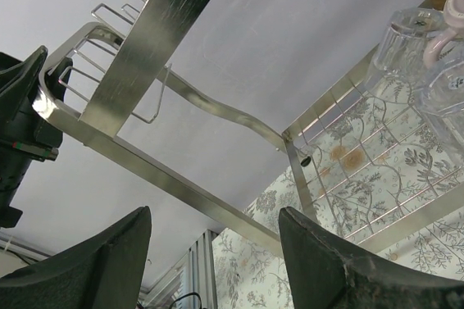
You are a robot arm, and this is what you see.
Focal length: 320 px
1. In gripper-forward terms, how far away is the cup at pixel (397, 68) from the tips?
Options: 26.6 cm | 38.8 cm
26.6 cm
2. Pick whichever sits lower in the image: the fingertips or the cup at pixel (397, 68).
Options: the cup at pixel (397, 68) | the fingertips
the fingertips
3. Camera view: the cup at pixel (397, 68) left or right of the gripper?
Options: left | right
right
